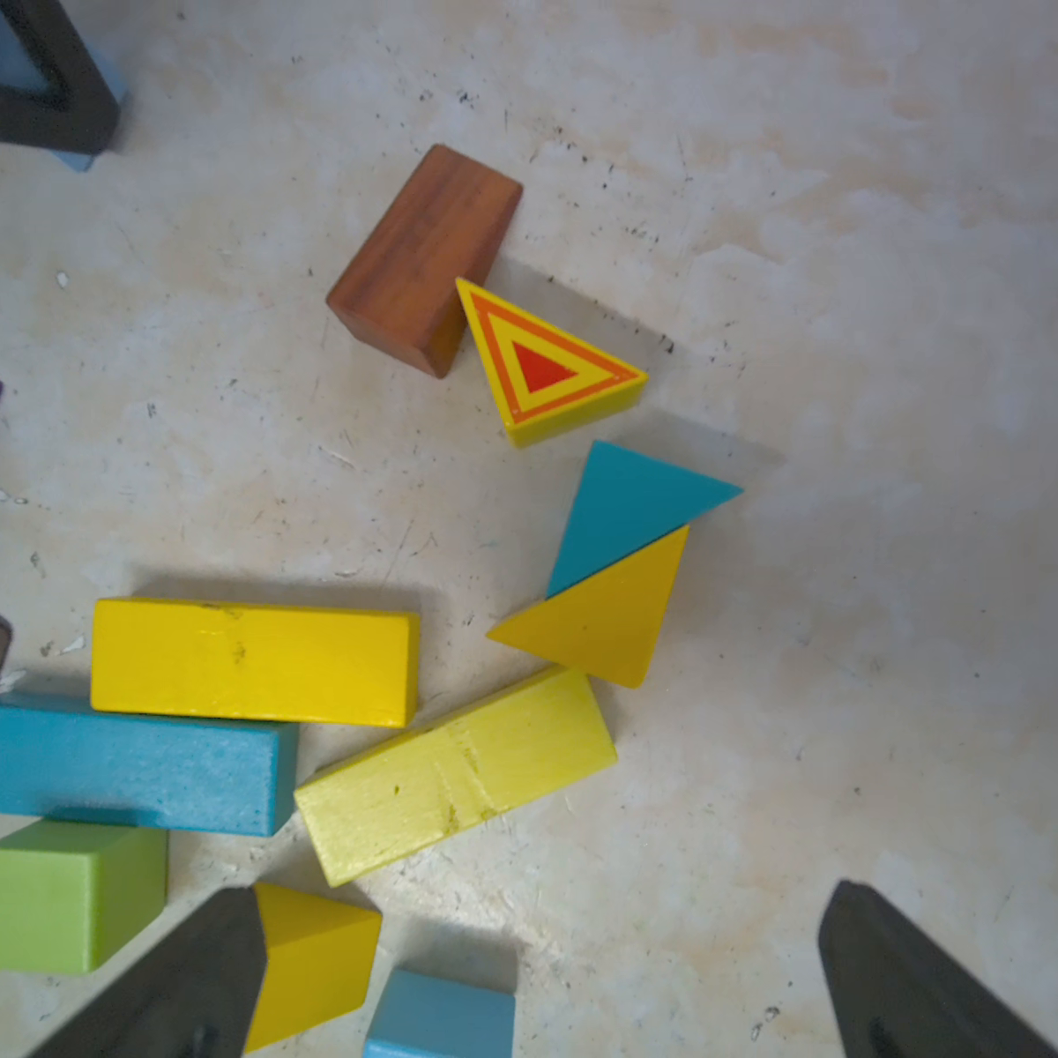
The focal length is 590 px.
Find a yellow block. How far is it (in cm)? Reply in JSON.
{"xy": [515, 747], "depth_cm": 16.5}
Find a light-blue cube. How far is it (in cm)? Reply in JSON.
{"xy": [56, 758], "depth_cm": 16.8}
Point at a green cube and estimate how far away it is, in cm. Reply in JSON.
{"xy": [74, 879], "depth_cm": 15.3}
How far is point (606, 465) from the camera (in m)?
0.151
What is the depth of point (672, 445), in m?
0.177
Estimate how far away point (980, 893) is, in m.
0.178
